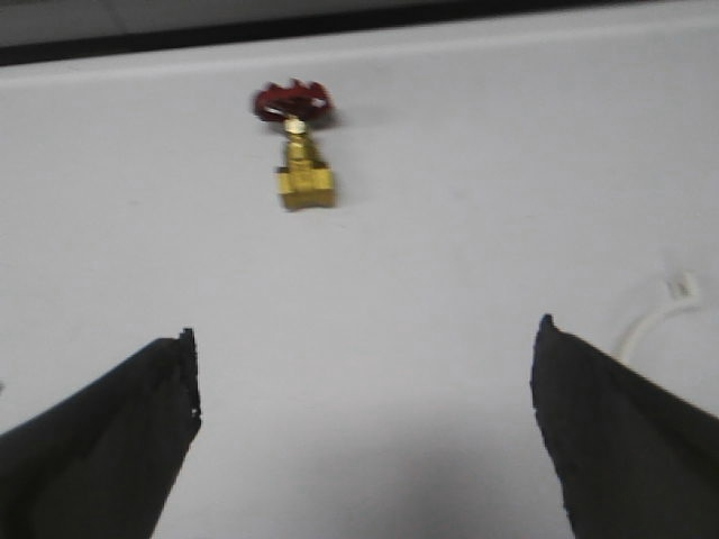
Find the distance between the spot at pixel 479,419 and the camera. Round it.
About 32 cm from the camera.
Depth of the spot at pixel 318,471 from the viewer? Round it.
31 cm.
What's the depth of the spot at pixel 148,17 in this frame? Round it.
Approximately 39 cm.
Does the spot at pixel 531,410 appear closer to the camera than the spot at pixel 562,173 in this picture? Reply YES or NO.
YES.
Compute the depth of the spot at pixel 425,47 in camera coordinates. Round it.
Its depth is about 41 cm.
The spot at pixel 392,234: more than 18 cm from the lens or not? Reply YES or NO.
YES.
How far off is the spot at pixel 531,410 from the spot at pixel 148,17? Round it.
About 37 cm, straight-line.
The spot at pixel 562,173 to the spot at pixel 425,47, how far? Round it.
14 cm
